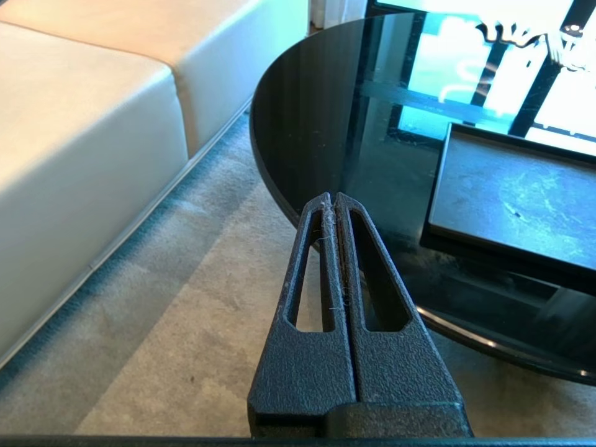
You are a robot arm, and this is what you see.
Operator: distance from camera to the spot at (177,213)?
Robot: It's about 1130 millimetres away.
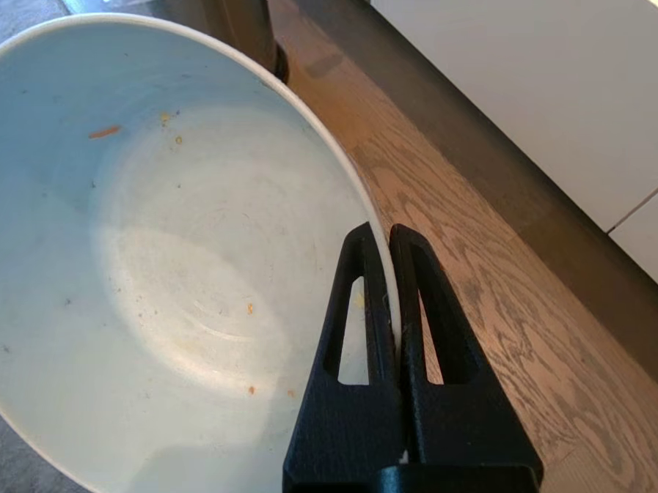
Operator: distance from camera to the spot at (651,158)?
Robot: It's about 531 millimetres away.
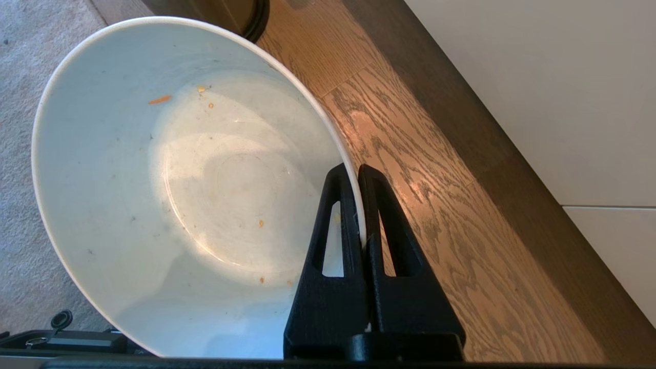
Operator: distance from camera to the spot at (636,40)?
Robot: It's about 282 millimetres away.
